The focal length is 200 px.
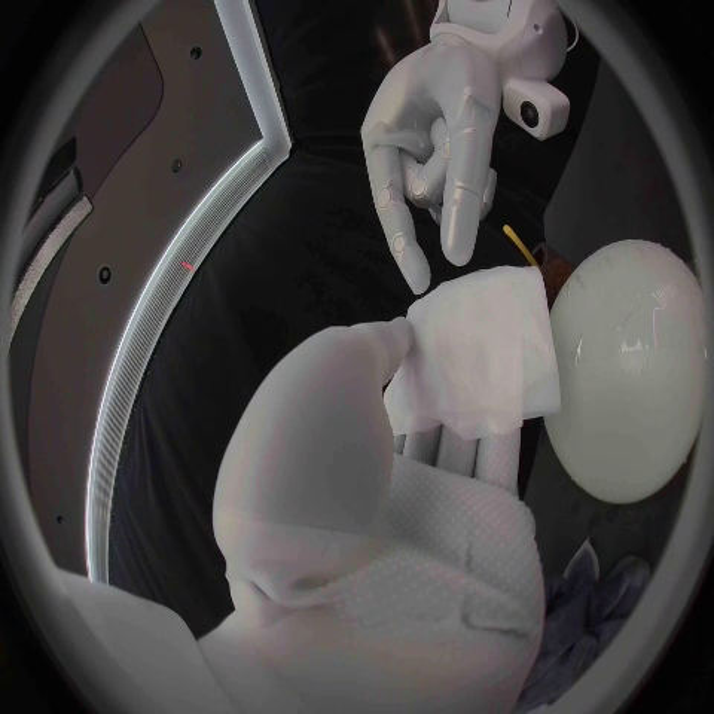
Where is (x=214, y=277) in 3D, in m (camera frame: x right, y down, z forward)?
(-0.792, -0.355, 0.909)

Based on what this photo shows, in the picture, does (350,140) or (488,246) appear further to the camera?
(350,140)

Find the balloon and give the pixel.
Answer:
[632,371]

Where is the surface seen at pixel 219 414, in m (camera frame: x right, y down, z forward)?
(-0.571, 0.183, 0.698)

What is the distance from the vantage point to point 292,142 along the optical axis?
111.2 centimetres

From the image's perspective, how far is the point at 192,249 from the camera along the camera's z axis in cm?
90.0

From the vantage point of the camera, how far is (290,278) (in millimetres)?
815

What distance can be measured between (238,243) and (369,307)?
2.753 ft

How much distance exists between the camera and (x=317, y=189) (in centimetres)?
97.1

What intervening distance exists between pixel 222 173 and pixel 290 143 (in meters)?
0.55

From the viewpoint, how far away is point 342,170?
996 mm

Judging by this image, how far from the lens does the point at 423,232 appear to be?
30.22 inches

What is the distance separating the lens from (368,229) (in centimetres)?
82.7

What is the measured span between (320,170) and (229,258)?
685 mm

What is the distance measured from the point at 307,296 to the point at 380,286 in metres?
0.29

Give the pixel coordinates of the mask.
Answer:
(478, 356)

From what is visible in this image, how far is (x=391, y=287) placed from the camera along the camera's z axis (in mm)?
727
